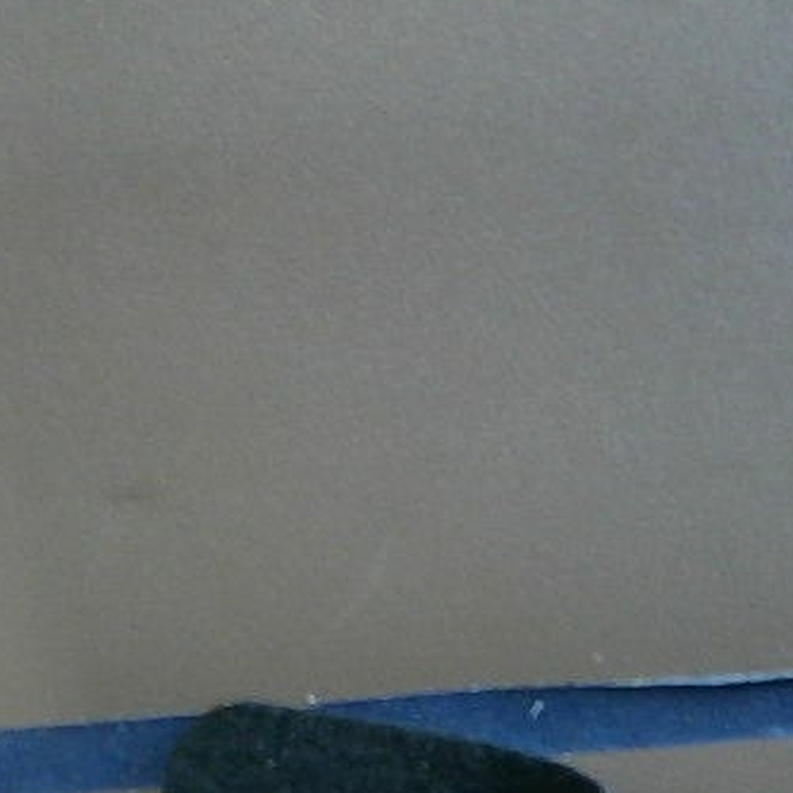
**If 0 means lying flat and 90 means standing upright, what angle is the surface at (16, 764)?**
3 deg

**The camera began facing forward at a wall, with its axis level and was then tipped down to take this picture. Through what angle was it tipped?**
88 deg

